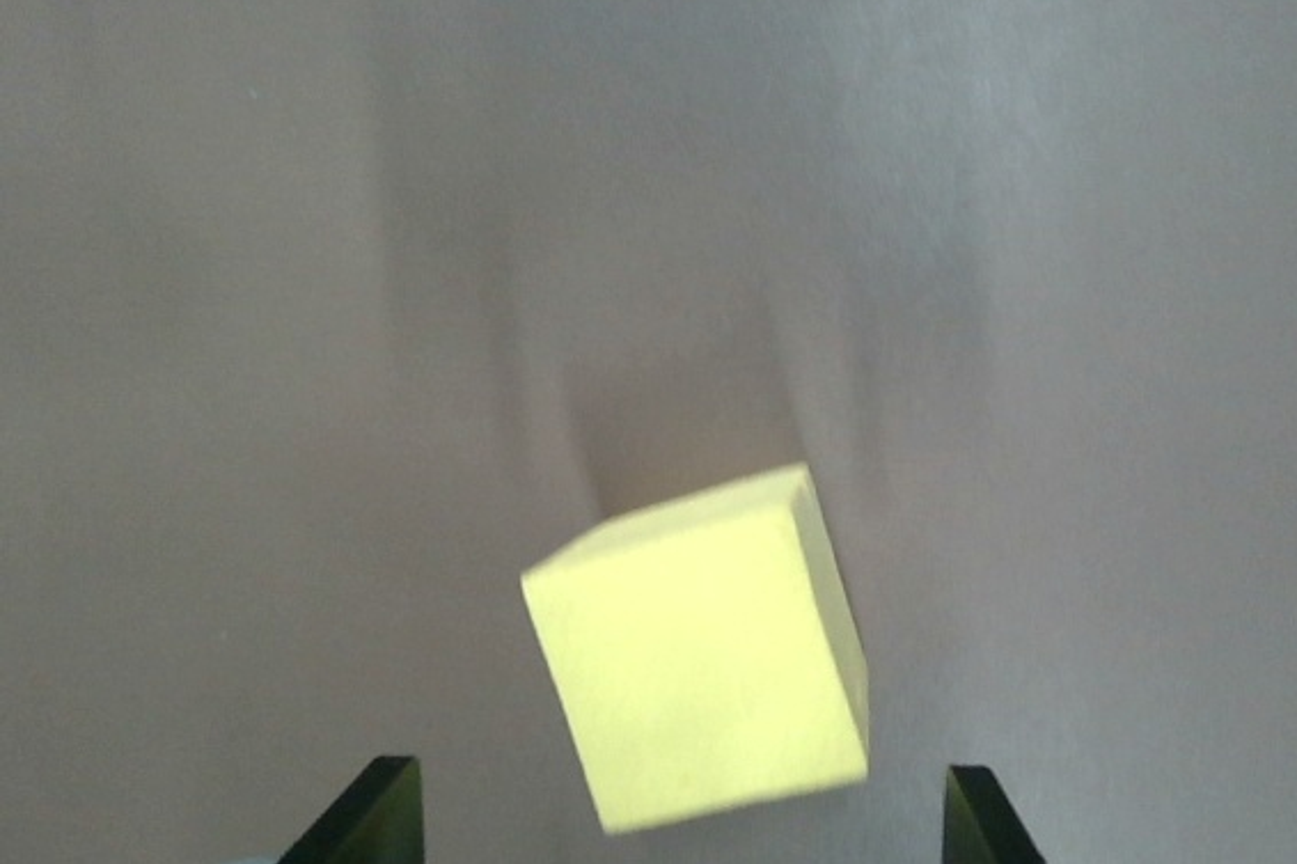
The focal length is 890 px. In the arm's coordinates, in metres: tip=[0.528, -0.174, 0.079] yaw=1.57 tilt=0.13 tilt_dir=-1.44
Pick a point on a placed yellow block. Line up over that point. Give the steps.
Placed yellow block: pixel (695, 626)
Going straight down, the gripper lands at: (705, 758)
Gap right in the picture ≈ -0.002 m
Gap up in the picture ≈ 0.029 m
Picture right, in the arm's axes = (cos(yaw), sin(yaw)) = (cos(1.57), sin(1.57)) = (0.001, 1.000)
Picture up, in the arm's axes = (-sin(yaw), cos(yaw)) = (-1.000, 0.001)
Move = gap right * picture right + gap up * picture up = -0.002 * (0.001, 1.000) + 0.029 * (-1.000, 0.001) = (-0.029, -0.002) m
Target = tip + move = (0.528, -0.174) + (-0.029, -0.002) = (0.499, -0.176) m
Distance to move = sqrt((-0.029)^2 + (-0.002)^2) = 0.029 m
Lined up to begin with (within 0.02 m)? 0.029 >= 0.02, so no
